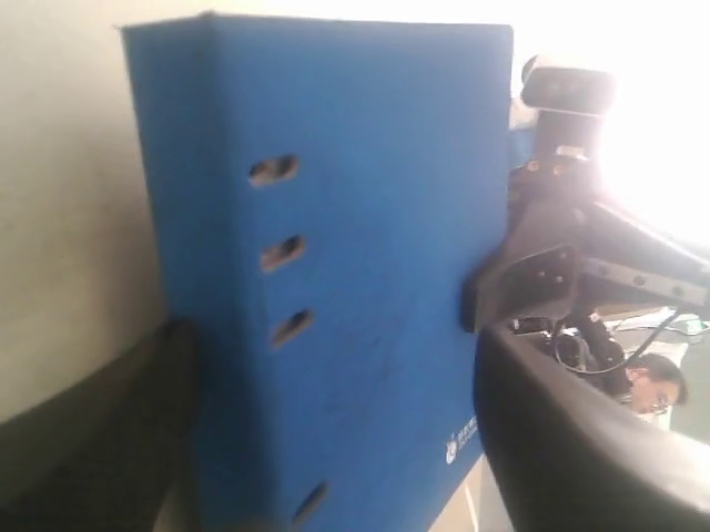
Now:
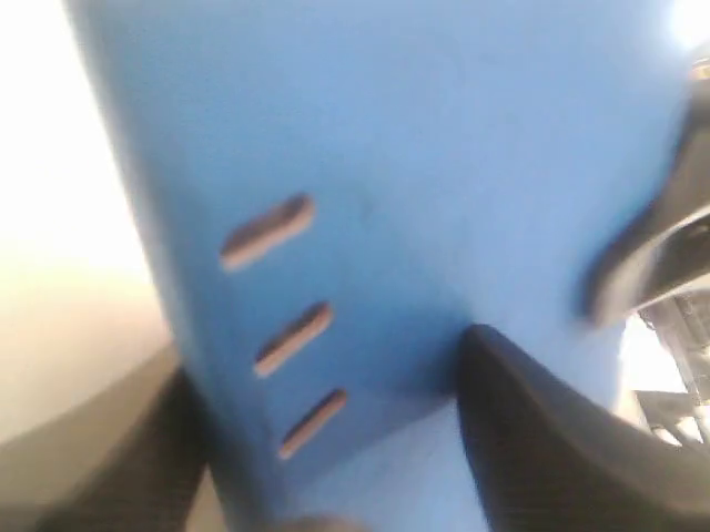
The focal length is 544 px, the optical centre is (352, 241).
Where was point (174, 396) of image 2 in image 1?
on the gripper
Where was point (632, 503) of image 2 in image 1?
on the gripper
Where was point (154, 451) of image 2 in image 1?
on the gripper
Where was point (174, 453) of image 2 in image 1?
on the gripper
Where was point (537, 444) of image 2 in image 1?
on the gripper
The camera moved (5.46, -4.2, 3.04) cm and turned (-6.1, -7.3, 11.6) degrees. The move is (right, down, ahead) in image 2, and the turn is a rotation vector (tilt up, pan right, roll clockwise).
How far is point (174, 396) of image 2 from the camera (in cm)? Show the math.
In image 1: it moves with the camera, so can't triangulate
Depth by eye ≈ 8.5 cm
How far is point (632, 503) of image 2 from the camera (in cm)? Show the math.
In image 1: it moves with the camera, so can't triangulate
Depth by eye ≈ 5.0 cm
